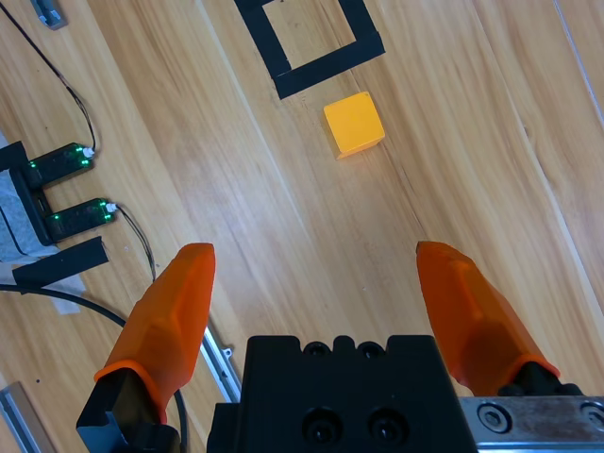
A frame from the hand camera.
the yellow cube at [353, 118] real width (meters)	0.04
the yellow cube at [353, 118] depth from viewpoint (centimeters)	29
